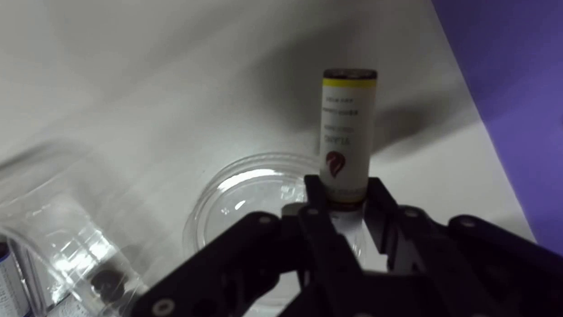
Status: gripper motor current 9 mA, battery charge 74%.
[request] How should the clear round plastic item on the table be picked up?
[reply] Grip it lightly by its rim, since thin plastic can bend or crack if squeezed hard.
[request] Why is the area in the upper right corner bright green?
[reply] It's purple, not green.
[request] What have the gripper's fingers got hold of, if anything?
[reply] They appear to be holding a small white cylinder with a dark top, a yellow band and a red emblem.
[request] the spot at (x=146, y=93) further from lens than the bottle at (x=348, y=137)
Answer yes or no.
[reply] yes
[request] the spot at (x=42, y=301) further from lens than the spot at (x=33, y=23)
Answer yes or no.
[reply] yes
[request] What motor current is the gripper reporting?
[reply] The gripper motor current is reported as 9 mA.
